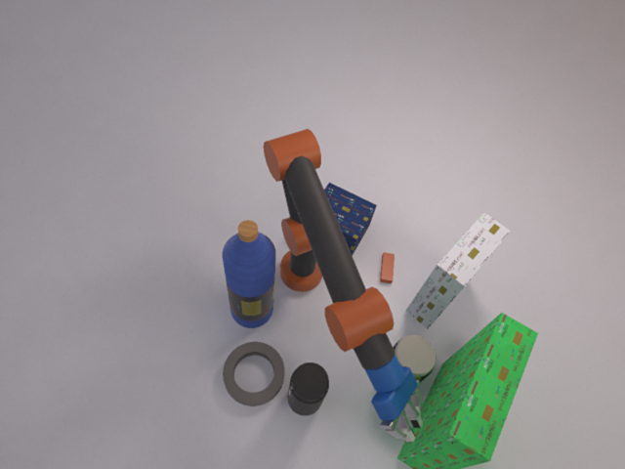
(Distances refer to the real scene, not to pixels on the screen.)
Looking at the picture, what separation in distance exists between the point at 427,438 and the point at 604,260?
0.70 meters

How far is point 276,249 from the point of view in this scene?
1.05 m

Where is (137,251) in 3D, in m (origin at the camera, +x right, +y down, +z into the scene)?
(-0.378, 0.037, 1.013)

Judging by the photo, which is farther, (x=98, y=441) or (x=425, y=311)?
(x=425, y=311)

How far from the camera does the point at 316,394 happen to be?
2.509 ft

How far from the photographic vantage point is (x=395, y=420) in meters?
0.69

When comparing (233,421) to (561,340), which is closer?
(233,421)

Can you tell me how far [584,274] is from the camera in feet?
3.56

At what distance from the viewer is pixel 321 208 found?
73.7 cm

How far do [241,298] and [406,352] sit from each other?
0.31 m

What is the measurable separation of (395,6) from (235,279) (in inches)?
48.23

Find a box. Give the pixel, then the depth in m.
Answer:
(456,269), 0.816 m

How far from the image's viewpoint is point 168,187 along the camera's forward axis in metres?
1.11

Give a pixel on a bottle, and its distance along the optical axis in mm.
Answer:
(250,276), 748 mm

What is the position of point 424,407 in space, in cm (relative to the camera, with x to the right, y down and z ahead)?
(20.6, 31.9, 86.4)

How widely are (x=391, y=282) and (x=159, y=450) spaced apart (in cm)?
55.4

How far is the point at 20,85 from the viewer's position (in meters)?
1.23

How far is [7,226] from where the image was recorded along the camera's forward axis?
1.02 m

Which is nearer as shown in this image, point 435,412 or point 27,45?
point 435,412
